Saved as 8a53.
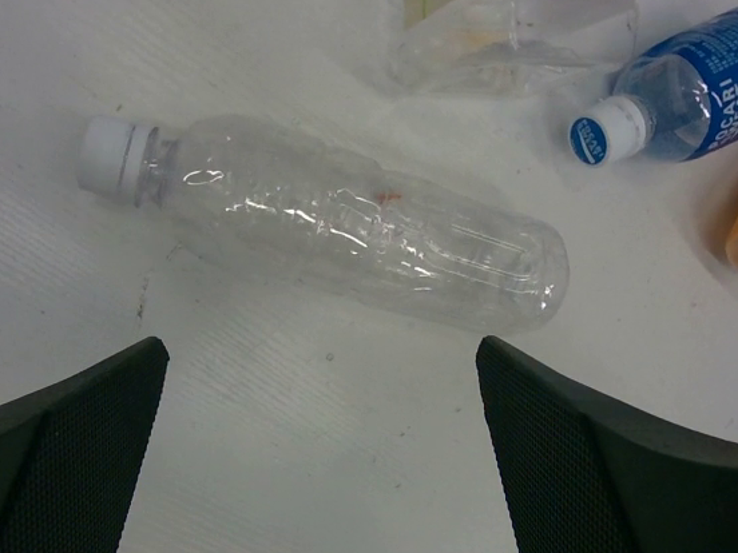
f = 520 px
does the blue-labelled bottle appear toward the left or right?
Right.
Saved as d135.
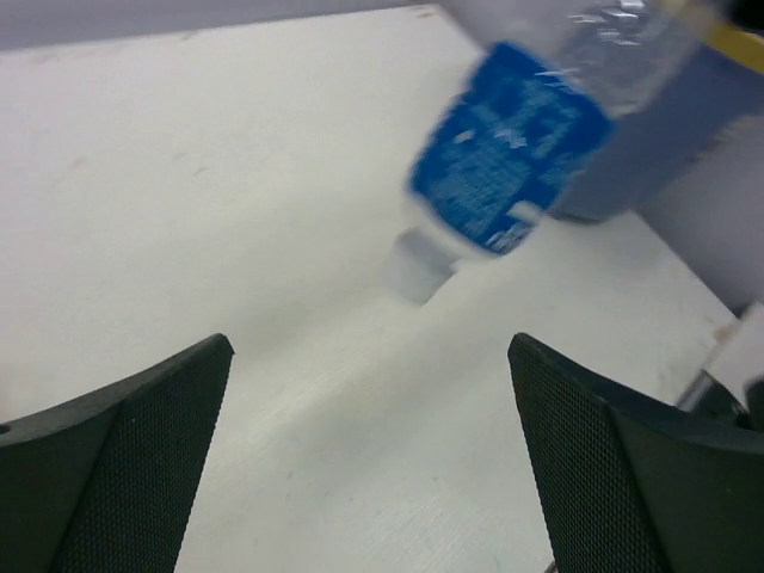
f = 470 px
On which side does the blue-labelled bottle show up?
Right.
